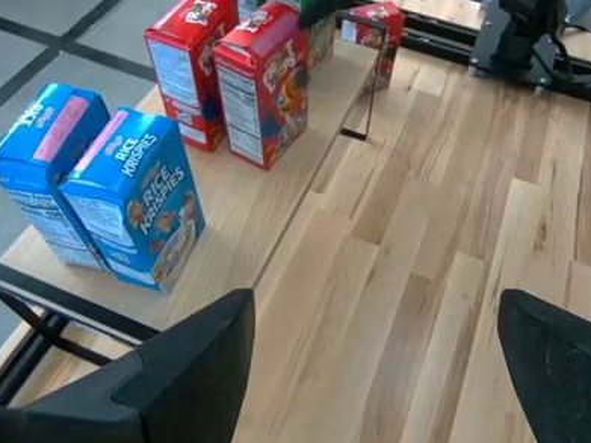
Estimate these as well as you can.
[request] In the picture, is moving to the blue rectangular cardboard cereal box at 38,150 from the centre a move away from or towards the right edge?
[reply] away from
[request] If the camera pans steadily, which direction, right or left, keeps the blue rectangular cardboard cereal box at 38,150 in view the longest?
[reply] left
